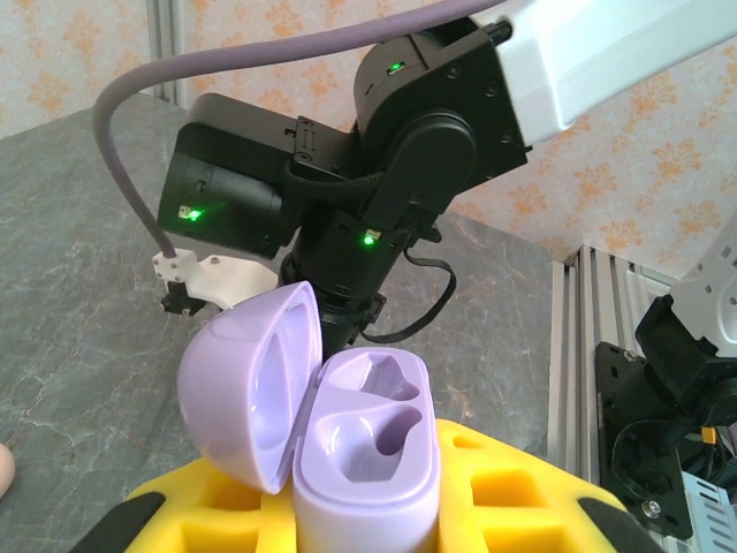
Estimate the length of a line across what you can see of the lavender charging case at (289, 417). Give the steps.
Real size: about 3.8 cm
Opposite edges: (183, 417), (433, 417)
Size in the image = 433 - 183 = 250 px
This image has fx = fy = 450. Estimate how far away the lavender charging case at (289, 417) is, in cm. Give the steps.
Distance from the camera = focal length * real size / size in the image = 450 * 3.8 / 250 = 6.8 cm
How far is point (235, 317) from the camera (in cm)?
7.0
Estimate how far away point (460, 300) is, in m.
0.523
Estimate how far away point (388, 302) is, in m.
0.493
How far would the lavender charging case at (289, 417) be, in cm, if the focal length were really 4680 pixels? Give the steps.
Distance from the camera = focal length * real size / size in the image = 4680 * 3.8 / 250 = 71.1 cm
